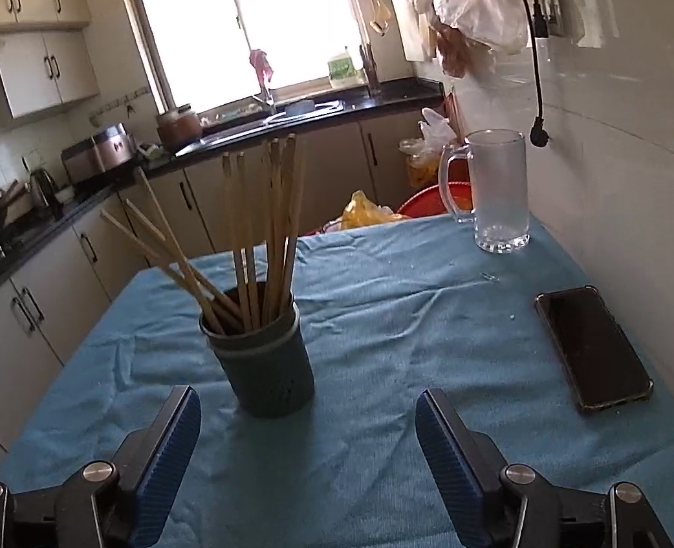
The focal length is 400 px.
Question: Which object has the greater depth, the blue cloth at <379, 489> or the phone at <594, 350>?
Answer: The phone.

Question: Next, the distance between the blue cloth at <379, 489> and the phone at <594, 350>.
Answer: 9.1 inches.

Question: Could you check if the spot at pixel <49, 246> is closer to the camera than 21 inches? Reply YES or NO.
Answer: NO.

